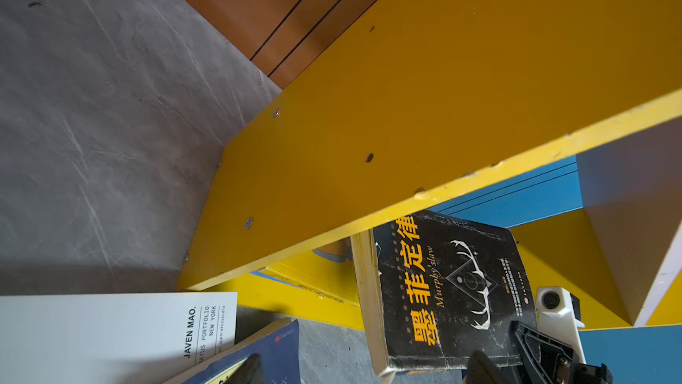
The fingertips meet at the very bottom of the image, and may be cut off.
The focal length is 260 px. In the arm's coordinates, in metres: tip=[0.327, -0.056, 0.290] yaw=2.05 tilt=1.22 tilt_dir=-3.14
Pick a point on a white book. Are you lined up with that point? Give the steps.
White book: pixel (122, 336)
Spot straight below the gripper: (140, 376)
Error right in the image ≈ -0.023 m
Error up in the image ≈ 0.028 m
Image right, in the arm's axes = (cos(yaw), sin(yaw)) = (cos(2.05), sin(2.05)) = (-0.461, 0.887)
Image up, in the arm's axes = (-sin(yaw), cos(yaw)) = (-0.887, -0.461)
Move = error right * image right + error up * image up = -0.023 * (-0.461, 0.887) + 0.028 * (-0.887, -0.461) = (-0.014, -0.033) m
New position = tip + move = (0.327, -0.056) + (-0.014, -0.033) = (0.313, -0.089) m
Length of the move = sqrt((-0.014)^2 + (-0.033)^2) = 0.036 m
Lined up (within 0.02 m)? 0.036 >= 0.02, so no
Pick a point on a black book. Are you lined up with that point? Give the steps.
Black book: pixel (449, 296)
Spot straight below the gripper: (140, 376)
Error right in the image ≈ 0.157 m
Error up in the image ≈ 0.058 m
Image right, in the arm's axes = (cos(yaw), sin(yaw)) = (cos(2.05), sin(2.05)) = (-0.461, 0.887)
Image up, in the arm's axes = (-sin(yaw), cos(yaw)) = (-0.887, -0.461)
Move = error right * image right + error up * image up = 0.157 * (-0.461, 0.887) + 0.058 * (-0.887, -0.461) = (-0.124, 0.113) m
New position = tip + move = (0.327, -0.056) + (-0.124, 0.113) = (0.203, 0.057) m
Length of the move = sqrt((-0.124)^2 + 0.113^2) = 0.168 m
Lined up (within 0.02 m)? 0.168 >= 0.02, so no
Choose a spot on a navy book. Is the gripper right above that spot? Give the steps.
Navy book: pixel (286, 377)
Spot straight below the gripper: (140, 376)
Error right in the image ≈ 0.154 m
Error up in the image ≈ 0.000 m
Image right, in the arm's axes = (cos(yaw), sin(yaw)) = (cos(2.05), sin(2.05)) = (-0.461, 0.887)
Image up, in the arm's axes = (-sin(yaw), cos(yaw)) = (-0.887, -0.461)
Move = error right * image right + error up * image up = 0.154 * (-0.461, 0.887) + 0.000 * (-0.887, -0.461) = (-0.071, 0.137) m
New position = tip + move = (0.327, -0.056) + (-0.071, 0.137) = (0.256, 0.081) m
Length of the move = sqrt((-0.071)^2 + 0.137^2) = 0.154 m
Lined up (within 0.02 m)? 0.154 >= 0.02, so no
